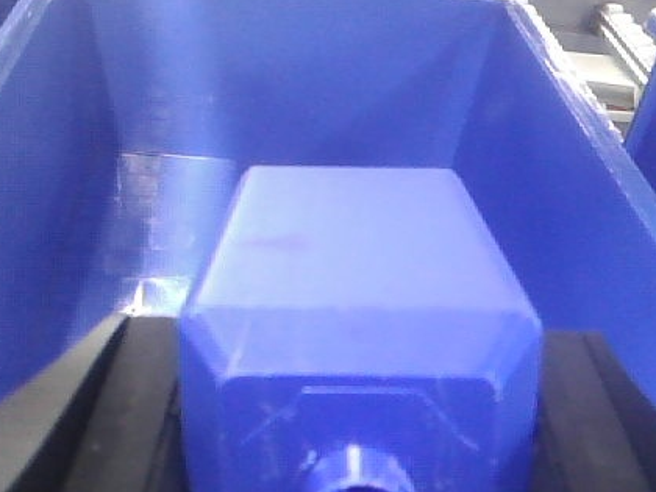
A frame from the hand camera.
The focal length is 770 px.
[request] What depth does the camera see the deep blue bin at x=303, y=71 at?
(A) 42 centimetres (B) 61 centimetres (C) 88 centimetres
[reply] (B) 61 centimetres
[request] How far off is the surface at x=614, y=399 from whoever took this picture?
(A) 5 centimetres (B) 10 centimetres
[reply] (B) 10 centimetres
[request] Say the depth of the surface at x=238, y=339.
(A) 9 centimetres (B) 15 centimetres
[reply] (A) 9 centimetres
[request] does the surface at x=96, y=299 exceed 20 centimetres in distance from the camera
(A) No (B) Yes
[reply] (B) Yes
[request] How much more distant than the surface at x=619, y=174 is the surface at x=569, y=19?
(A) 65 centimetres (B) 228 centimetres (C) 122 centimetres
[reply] (A) 65 centimetres
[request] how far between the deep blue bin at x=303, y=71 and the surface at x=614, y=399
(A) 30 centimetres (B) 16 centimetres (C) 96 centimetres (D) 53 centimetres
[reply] (D) 53 centimetres
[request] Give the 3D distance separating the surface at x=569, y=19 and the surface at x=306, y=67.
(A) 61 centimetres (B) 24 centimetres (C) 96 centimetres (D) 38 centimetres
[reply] (A) 61 centimetres
